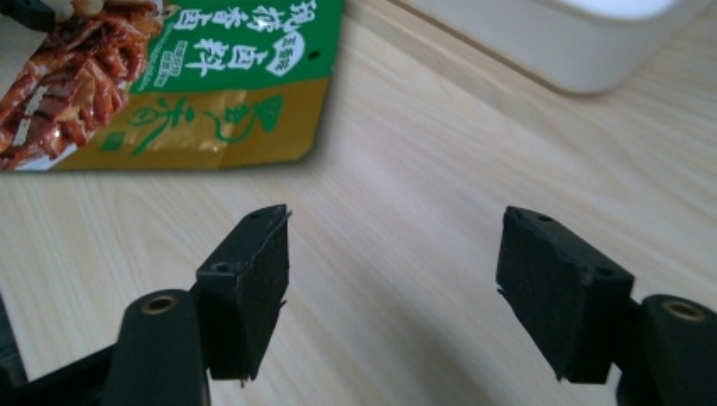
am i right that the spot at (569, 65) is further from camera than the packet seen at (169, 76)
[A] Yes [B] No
B
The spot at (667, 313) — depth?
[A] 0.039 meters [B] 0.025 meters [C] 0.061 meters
C
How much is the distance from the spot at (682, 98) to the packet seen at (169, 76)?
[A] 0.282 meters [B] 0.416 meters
A
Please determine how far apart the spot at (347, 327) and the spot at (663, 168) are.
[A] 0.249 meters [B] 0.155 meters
B
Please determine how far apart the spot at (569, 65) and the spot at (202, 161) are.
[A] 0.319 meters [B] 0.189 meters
B
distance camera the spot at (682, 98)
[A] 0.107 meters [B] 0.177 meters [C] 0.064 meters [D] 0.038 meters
B
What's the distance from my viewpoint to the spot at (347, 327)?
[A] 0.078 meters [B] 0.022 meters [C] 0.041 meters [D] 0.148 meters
D
